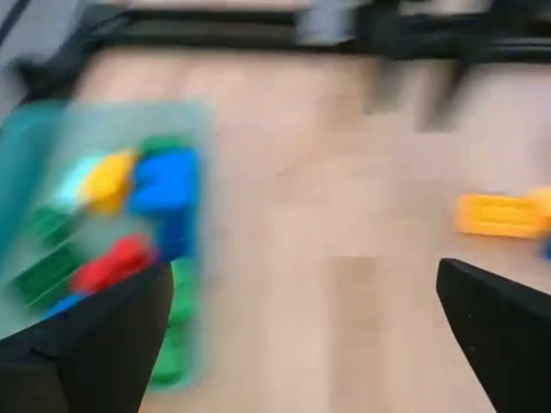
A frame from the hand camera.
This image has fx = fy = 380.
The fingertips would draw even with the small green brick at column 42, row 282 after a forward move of 0.174 metres.
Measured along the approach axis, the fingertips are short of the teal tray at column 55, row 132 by 0.293 metres.
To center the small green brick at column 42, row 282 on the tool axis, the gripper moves 0.197 metres to the left and 0.110 metres down.
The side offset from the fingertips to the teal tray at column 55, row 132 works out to 0.229 metres to the left.
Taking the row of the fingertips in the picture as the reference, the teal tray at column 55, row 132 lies above it.
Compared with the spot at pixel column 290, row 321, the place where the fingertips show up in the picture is higher.
